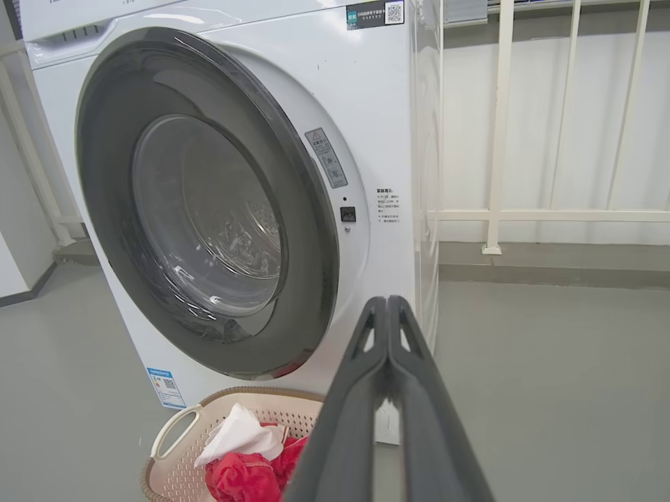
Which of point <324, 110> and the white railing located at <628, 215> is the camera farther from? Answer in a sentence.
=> Comparing how far point <324, 110> and the white railing located at <628, 215> are from the camera, the farther is the white railing located at <628, 215>.
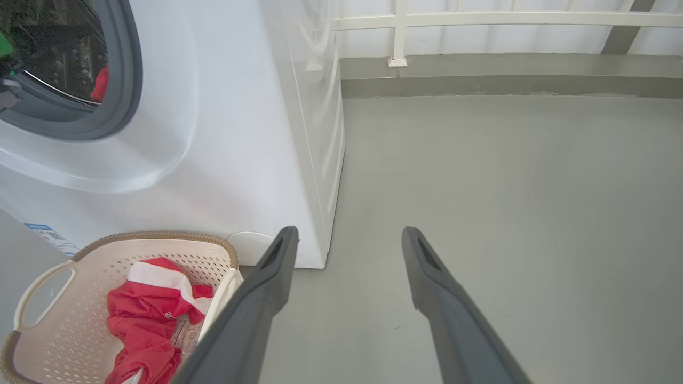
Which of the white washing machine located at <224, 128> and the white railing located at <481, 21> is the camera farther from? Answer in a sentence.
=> Comparing how far the white washing machine located at <224, 128> and the white railing located at <481, 21> are from the camera, the farther is the white railing.
